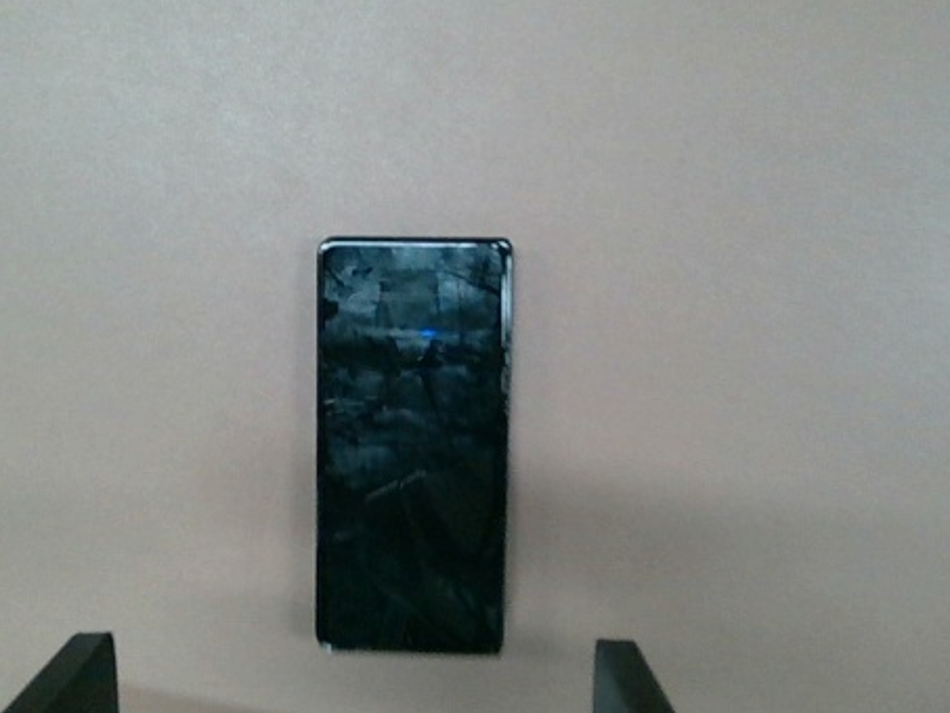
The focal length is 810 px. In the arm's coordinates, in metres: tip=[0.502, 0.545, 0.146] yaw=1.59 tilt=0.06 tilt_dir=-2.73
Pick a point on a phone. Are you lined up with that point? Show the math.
Phone: pixel (414, 309)
Spot straight below the gripper: (392, 504)
Gap right in the picture ≈ 0.009 m
Gap up in the picture ≈ 0.072 m
Picture right, in the arm's axes = (cos(yaw), sin(yaw)) = (cos(1.59), sin(1.59)) = (-0.019, 1.000)
Picture up, in the arm's axes = (-sin(yaw), cos(yaw)) = (-1.000, -0.019)
Move = gap right · picture right + gap up · picture up = 0.009 · (-0.019, 1.000) + 0.072 · (-1.000, -0.019) = (-0.072, 0.008) m
Target = tip + move = (0.502, 0.545) + (-0.072, 0.008) = (0.430, 0.553) m
Distance to move = √((-0.072)² + 0.008²) = 0.072 m
Lined up (within 0.02 m)? 0.072 ≥ 0.02, so no
